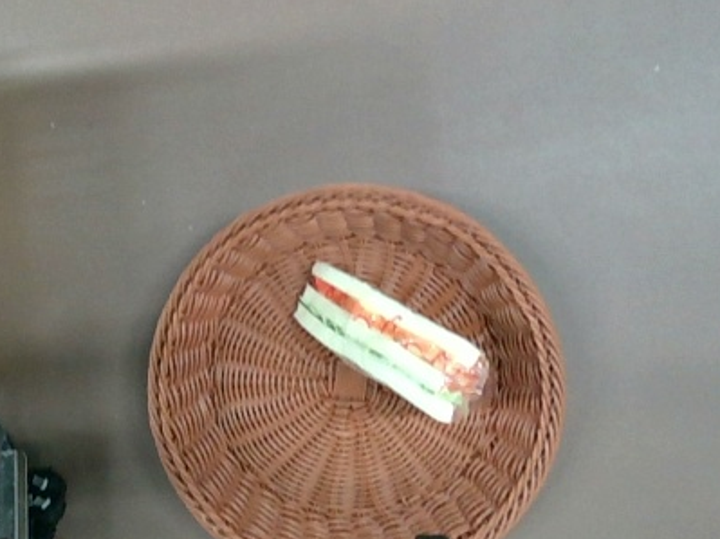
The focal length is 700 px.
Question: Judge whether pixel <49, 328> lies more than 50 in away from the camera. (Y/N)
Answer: N

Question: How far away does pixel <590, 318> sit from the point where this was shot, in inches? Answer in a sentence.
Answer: The z-distance from the camera to pixel <590, 318> is 21.5 in.

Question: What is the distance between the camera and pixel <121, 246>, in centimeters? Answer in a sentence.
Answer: The camera is separated from pixel <121, 246> by 54.1 cm.

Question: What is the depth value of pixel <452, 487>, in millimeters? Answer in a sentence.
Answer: In camera coordinates, pixel <452, 487> has a depth of 534 mm.

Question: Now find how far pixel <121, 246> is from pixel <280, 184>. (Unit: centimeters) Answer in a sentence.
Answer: The direct distance between pixel <280, 184> and pixel <121, 246> works out to 13.5 cm.

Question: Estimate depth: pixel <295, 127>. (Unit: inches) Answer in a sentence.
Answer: From the viewpoint of this photo, pixel <295, 127> is 21.1 in away.

